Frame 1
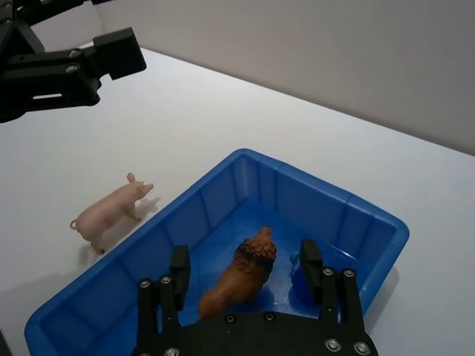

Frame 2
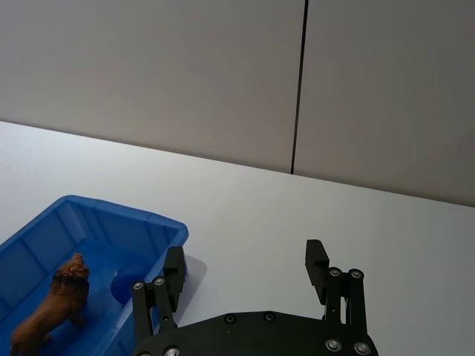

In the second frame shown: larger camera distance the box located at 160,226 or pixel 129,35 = Pixel 129,35.
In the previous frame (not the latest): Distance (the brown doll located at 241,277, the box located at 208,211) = 3.7 inches.
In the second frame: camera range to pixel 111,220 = 13.7 inches.
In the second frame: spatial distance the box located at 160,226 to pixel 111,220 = 2.9 inches.
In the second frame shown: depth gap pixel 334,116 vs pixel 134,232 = 3.0 inches.
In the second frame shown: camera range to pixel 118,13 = 17.9 inches.
